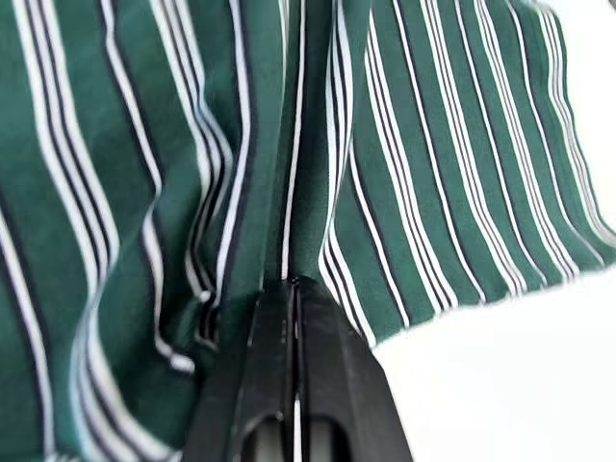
**Question:** From the camera's point of view, how much farther is the point at (386, 64) than the point at (29, 329)? Reply in plain English.
**Answer:** By about 40 mm.

**Question:** How much more distant than the point at (14, 177) is the point at (397, 84)? Reply in plain English.
**Answer:** 44 mm, approximately.

**Question:** Which one is more distant from the lens: the point at (191, 95) or the point at (449, 158)? Reply in plain English.
**Answer:** It's the point at (449, 158).

